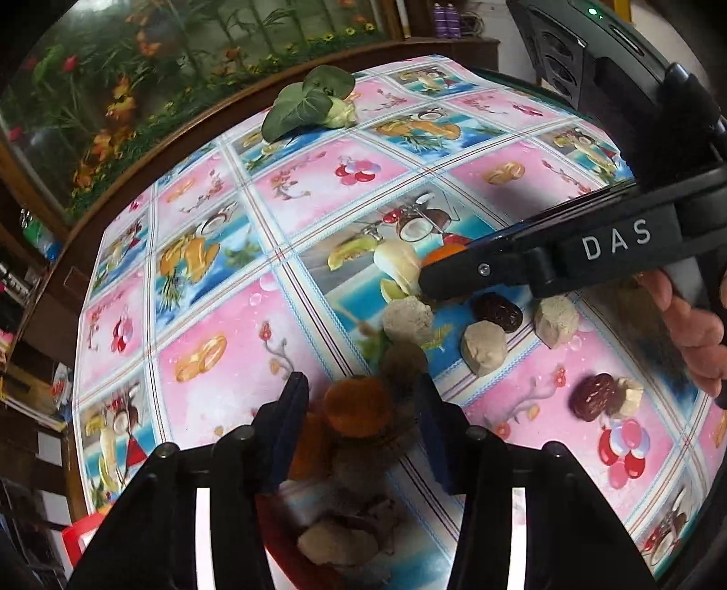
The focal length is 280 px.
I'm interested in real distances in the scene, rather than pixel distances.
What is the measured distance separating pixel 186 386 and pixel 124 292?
189 mm

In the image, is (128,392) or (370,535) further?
(128,392)

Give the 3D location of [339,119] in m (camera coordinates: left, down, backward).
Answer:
(0.026, -0.232, -0.290)

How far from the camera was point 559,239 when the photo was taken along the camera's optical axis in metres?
0.052

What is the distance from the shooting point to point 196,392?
0.528 ft

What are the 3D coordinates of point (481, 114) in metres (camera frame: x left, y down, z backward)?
(-0.155, -0.248, -0.272)

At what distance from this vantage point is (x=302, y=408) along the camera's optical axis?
106 mm

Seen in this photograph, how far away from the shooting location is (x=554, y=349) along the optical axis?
12.7cm

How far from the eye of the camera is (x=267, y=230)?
224mm

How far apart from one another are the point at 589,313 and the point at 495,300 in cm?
7.0

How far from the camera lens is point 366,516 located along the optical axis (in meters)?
0.107

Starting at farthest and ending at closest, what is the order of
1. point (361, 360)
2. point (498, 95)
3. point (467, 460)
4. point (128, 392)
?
point (498, 95), point (128, 392), point (361, 360), point (467, 460)

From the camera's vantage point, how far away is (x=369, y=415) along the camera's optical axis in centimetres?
11.1

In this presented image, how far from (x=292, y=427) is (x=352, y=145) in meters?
0.287

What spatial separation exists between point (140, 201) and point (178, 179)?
9.7 cm

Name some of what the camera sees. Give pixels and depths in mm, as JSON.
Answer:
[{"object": "orange", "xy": [359, 411], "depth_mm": 111}, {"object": "red bowl", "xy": [277, 540], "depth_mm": 104}]

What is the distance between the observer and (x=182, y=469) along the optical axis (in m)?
0.062

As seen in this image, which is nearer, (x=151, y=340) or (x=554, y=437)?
(x=554, y=437)
